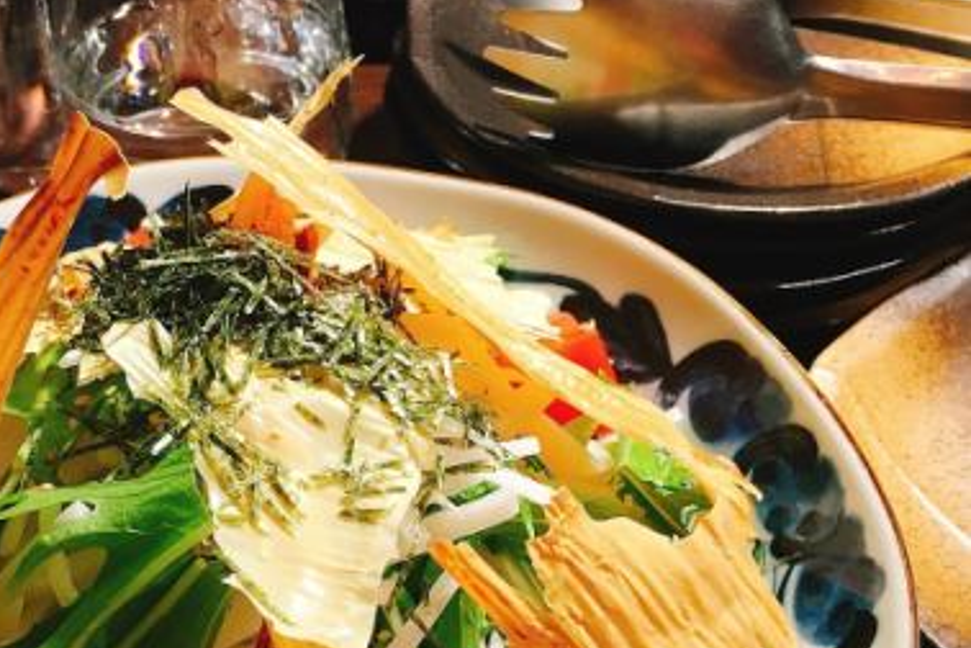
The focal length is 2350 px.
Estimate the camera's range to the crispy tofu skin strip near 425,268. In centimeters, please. 45.2
